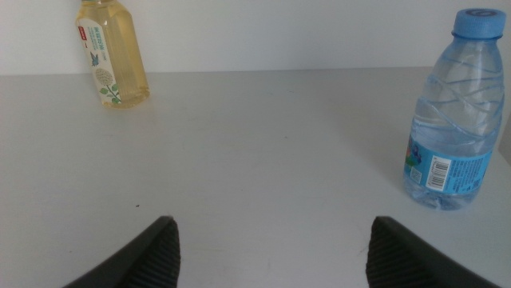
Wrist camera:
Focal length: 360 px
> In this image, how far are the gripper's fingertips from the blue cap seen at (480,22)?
About 23 cm
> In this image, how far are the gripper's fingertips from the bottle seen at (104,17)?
About 44 cm
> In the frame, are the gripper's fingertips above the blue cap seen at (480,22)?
No
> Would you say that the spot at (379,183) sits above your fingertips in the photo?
Yes
